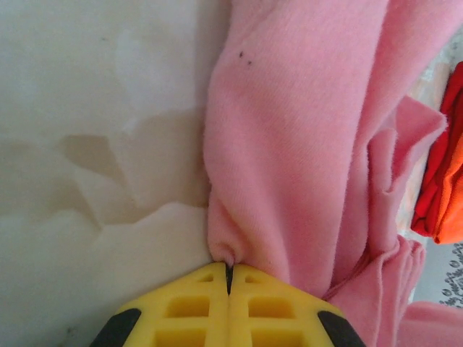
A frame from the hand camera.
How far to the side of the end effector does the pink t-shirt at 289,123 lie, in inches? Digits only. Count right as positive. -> +0.6
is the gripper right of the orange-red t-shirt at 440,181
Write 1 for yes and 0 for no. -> 0
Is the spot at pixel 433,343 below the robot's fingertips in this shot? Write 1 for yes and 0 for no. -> 1
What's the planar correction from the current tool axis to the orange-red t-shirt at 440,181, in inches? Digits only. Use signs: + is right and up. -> (+9.7, -3.1)
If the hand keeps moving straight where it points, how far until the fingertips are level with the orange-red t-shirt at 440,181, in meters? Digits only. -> 0.224
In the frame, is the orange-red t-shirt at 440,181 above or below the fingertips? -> above
